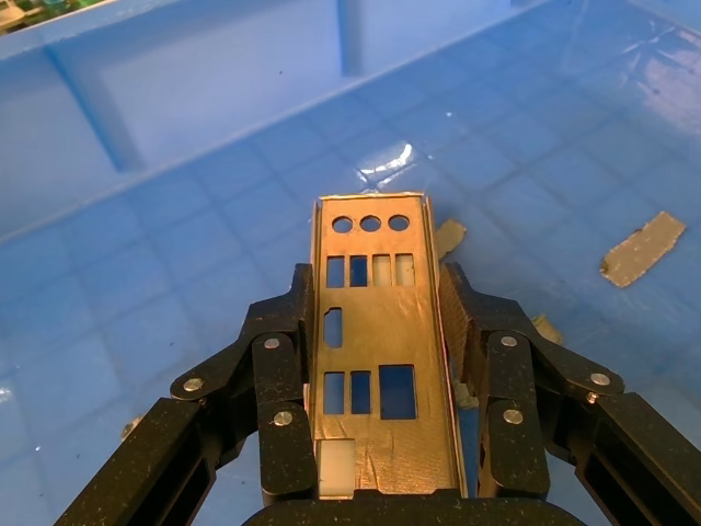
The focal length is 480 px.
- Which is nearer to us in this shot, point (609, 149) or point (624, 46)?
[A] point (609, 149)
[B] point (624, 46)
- [A] point (609, 149)
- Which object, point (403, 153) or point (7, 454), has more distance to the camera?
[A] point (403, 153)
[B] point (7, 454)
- [A] point (403, 153)
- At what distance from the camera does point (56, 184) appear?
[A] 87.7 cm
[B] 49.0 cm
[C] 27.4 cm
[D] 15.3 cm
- [C] 27.4 cm
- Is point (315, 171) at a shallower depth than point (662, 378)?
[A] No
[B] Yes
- [A] No
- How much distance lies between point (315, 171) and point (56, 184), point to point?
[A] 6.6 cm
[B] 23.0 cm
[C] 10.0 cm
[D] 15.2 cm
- [D] 15.2 cm
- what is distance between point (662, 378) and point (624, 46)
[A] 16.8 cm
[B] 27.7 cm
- [B] 27.7 cm
